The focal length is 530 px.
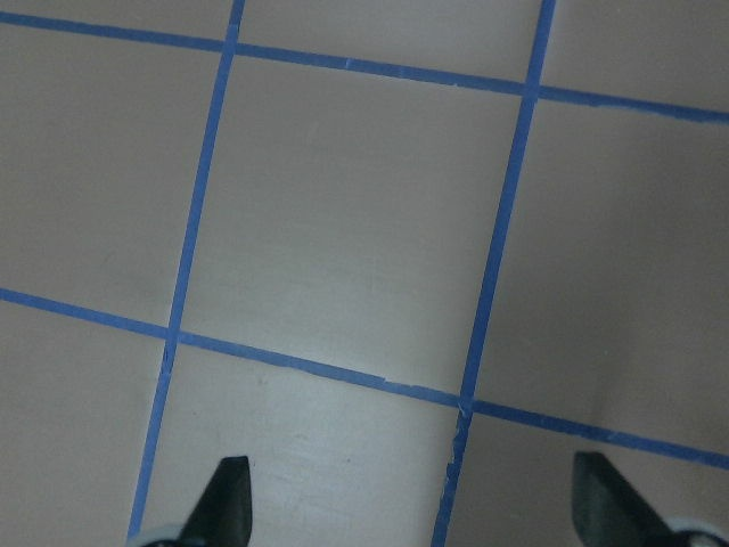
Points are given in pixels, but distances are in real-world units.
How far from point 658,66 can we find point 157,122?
390 millimetres

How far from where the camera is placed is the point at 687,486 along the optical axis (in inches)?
14.64

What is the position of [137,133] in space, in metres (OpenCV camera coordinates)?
(-0.193, -0.119, 0.442)

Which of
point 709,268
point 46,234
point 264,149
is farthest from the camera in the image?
point 46,234

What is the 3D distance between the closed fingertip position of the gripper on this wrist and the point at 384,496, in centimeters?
26.9

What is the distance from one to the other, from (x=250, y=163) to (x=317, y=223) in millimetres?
75

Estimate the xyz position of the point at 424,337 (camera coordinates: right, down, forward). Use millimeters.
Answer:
(43, 47, 402)

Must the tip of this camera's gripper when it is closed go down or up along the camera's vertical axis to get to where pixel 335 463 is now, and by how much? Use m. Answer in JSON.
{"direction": "down", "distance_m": 0.088}

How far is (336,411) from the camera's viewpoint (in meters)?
0.411

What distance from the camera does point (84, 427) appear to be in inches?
17.45

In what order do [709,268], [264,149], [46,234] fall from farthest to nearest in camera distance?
[46,234]
[264,149]
[709,268]

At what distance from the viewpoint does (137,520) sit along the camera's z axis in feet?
1.429

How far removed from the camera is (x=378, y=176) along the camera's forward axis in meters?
0.409

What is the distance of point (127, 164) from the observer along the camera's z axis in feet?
1.452

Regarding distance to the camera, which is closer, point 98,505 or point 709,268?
point 709,268

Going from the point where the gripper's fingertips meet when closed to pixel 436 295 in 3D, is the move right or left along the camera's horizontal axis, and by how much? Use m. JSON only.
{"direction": "right", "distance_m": 0.040}

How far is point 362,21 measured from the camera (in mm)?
413

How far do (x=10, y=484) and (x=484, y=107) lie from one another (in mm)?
504

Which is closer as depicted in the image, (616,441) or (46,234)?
(616,441)

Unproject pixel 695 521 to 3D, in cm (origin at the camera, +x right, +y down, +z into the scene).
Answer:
(23.2, 17.4, 37.1)

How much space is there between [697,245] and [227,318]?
1.166ft

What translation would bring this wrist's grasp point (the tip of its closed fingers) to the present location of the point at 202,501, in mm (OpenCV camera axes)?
(-50, -6, -40)

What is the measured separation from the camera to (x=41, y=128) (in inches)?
17.95

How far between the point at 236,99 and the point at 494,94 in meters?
0.205

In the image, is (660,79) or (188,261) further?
(188,261)

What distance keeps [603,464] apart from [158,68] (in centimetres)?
44.3

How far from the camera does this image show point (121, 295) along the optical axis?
0.441 metres
